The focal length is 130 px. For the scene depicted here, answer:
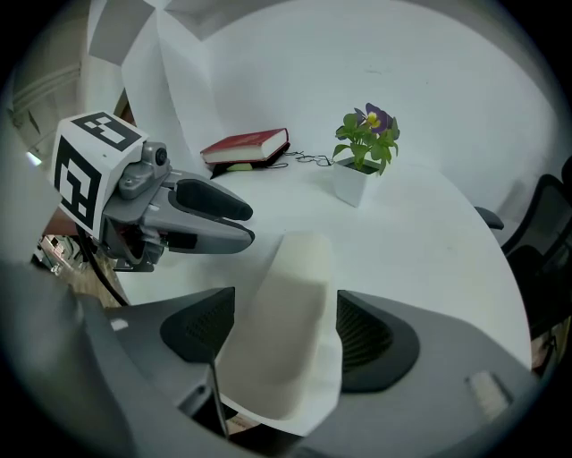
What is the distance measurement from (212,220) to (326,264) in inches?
5.01

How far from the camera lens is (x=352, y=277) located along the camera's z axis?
5.31 inches

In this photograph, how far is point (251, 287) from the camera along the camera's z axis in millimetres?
143

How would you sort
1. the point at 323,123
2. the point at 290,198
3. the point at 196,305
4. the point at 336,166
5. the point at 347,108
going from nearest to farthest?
the point at 196,305 < the point at 336,166 < the point at 290,198 < the point at 347,108 < the point at 323,123

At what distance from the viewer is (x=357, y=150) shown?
0.499 ft

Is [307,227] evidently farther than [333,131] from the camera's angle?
No

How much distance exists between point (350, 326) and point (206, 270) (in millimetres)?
179

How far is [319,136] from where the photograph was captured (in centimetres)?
39.8

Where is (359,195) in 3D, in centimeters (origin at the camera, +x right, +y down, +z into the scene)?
(11.7, -4.8, 18.9)

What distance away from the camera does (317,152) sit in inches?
17.31

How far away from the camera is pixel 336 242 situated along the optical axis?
171mm

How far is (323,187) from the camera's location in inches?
10.91

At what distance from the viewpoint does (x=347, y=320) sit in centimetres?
6.3

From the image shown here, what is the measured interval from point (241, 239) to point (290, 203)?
15.1cm

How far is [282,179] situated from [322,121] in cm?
25.4

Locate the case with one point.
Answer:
[298, 267]

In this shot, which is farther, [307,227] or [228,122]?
[228,122]

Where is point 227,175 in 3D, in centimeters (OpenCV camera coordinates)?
(-18.9, -16.9, 41.4)
